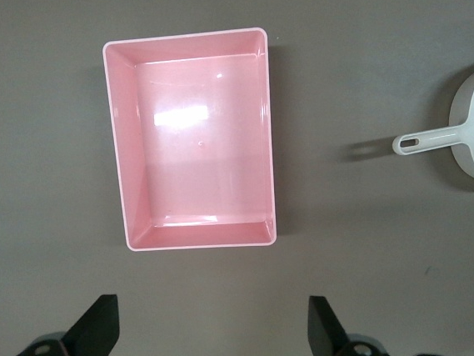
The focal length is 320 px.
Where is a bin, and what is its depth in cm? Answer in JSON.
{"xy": [197, 139], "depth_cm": 58.2}
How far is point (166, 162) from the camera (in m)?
0.59
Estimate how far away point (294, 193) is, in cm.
59.4
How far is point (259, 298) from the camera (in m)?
0.63
